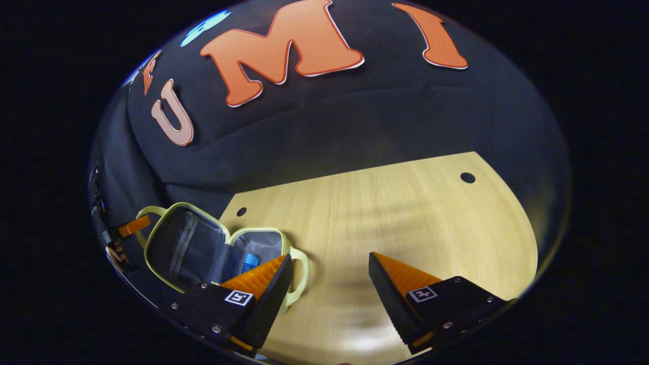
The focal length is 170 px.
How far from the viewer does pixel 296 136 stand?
44.8cm

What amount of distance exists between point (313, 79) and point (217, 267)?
1.992ft

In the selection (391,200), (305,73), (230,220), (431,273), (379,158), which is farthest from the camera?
(230,220)

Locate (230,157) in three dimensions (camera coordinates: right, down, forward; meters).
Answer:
(-0.341, -0.122, 0.510)

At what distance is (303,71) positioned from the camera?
0.924 feet

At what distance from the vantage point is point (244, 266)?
35.9cm

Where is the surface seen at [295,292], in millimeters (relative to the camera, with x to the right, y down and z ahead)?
(-63, 254, 278)

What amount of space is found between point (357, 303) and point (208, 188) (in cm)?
80.9

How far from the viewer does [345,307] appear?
263mm

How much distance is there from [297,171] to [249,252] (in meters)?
0.355

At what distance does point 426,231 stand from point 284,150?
0.486 meters

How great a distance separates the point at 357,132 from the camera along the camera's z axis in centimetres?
43.1

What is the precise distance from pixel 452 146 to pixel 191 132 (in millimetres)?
916

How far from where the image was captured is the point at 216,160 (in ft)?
1.704

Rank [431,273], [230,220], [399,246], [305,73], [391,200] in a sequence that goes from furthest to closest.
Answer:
[230,220] > [391,200] > [399,246] > [305,73] > [431,273]

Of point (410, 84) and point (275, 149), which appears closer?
point (410, 84)

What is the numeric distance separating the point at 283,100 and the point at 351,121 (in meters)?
0.188

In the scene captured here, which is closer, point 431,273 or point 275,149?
point 431,273

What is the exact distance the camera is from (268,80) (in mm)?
295

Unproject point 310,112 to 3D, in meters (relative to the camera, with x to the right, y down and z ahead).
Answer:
(-0.040, -0.219, 0.383)

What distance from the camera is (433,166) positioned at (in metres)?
0.486

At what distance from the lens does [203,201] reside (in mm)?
711

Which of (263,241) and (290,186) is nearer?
(263,241)
